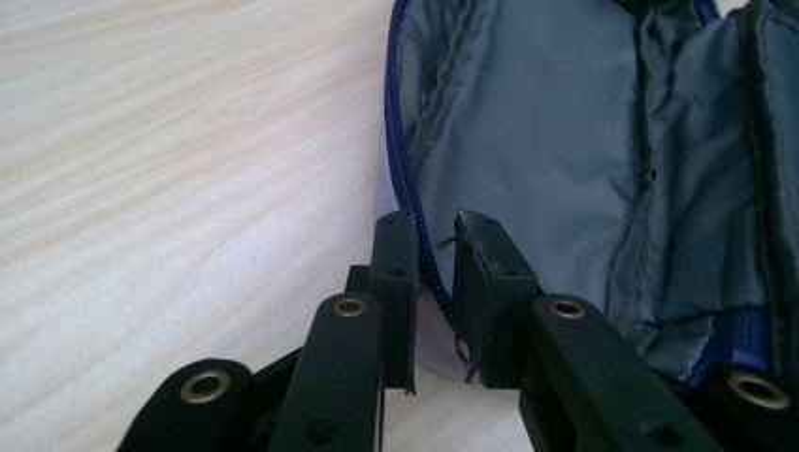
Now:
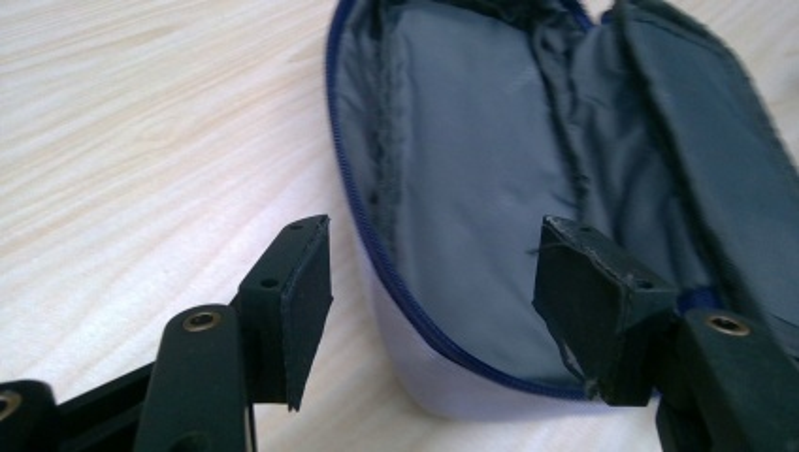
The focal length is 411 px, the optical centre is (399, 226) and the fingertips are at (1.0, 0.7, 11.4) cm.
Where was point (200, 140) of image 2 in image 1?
[289, 117]
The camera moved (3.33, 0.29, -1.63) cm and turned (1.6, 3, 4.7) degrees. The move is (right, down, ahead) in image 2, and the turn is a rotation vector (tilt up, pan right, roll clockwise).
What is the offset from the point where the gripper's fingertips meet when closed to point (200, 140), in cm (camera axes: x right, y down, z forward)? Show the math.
In image 1: (289, 117)
Lens distortion: small
Without the rotation = (289, 117) rotated by (-1.6, -3, -4.7) degrees = (258, 138)
Shift in x = 258 − 200 = 58 px
Pixels from centre = 258 − 399 = -141 px
Depth = (focal length × move right − pixels from centre × move ahead) ÷ shift = (411 × 3.33 − (-141) × (-1.63)) ÷ 58 = (1368.63 − 229.83) ÷ 58 = 1138.8 ÷ 58 = 19.6 cm
Right of the camera = (x − centre x) × depth ÷ focal length = (200 − 399) × 19.6 ÷ 411 = -9.5 cm
Down from the camera = (y − centre y) × depth ÷ focal length = (140 − 226) × 19.6 ÷ 411 = -4.1 cm
From the fingertips = (right, down, depth) − fingertips = (-9.5, -4.1, 19.6) − (1.0, 0.7, 11.4) = (-10.5, -4.8, 8.2) cm
Is that point where the fingertips would close? no
